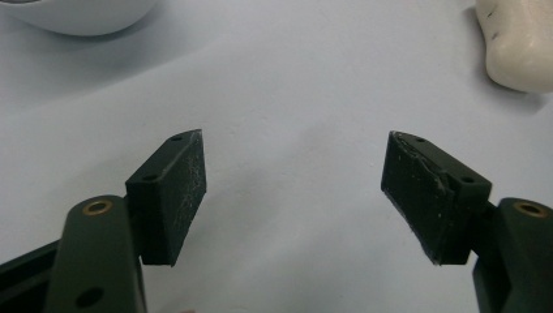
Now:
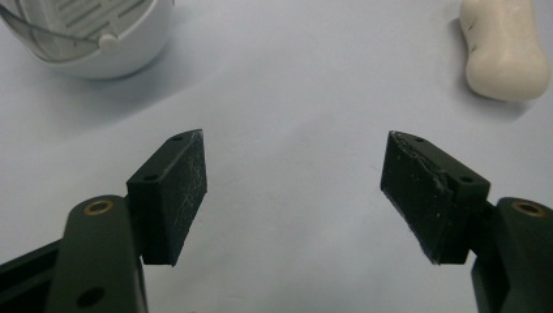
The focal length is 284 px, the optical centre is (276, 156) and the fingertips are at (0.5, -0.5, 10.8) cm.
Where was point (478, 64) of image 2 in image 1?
[502, 51]
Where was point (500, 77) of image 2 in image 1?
[526, 65]
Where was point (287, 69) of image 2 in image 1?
[296, 45]
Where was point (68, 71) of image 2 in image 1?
[26, 16]
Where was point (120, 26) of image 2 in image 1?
out of view
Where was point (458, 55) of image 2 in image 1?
[475, 44]
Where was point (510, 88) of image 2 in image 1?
[538, 76]
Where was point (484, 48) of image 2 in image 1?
[508, 34]
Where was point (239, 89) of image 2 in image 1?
[242, 63]
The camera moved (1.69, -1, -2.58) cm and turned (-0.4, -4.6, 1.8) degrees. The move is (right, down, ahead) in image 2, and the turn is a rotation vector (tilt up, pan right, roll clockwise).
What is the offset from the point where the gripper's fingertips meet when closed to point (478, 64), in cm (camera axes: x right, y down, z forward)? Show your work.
In image 1: (502, 51)
Lens distortion: small
Corrected for the turn = (502, 51) rotated by (0.4, 4.6, -1.8) degrees = (539, 33)
Disparity in x = 539 - 478 = 61 px
Pixels from centre = 539 - 276 = 263 px
Depth = (focal length × move right - pixels from centre × move ahead) / disparity = (284 × 1.69 - 263 × (-2.58)) / 61 = (479.96 - (-678.54)) / 61 = 1158.5 / 61 = 19.0 cm
Right of the camera = (x - centre x) × depth / focal length = (478 - 276) × 19.0 / 284 = 13.5 cm
Down from the camera = (y - centre y) × depth / focal length = (64 - 156) × 19.0 / 284 = -6.2 cm
From the fingertips = (right, down, depth) - fingertips = (13.5, -6.2, 19.0) - (0.5, -0.5, 10.8) = (13.0, -5.7, 8.2) cm
Between the fingers? no
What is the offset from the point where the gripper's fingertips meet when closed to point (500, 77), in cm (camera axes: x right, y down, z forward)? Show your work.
In image 1: (526, 65)
Lens distortion: small
Corrected for the turn = (526, 65) rotated by (0.4, 4.6, -1.8) degrees = (567, 47)
Disparity in x = 567 - 500 = 67 px
Pixels from centre = 567 - 276 = 291 px
Depth = (focal length × move right - pixels from centre × move ahead) / disparity = (284 × 1.69 - 291 × (-2.58)) / 67 = (479.96 - (-750.78)) / 67 = 1230.74 / 67 = 18.4 cm
Right of the camera = (x - centre x) × depth / focal length = (500 - 276) × 18.4 / 284 = 14.5 cm
Down from the camera = (y - centre y) × depth / focal length = (77 - 156) × 18.4 / 284 = -5.1 cm
From the fingertips = (right, down, depth) - fingertips = (14.5, -5.1, 18.4) - (0.5, -0.5, 10.8) = (14.0, -4.6, 7.6) cm
Between the fingers? no
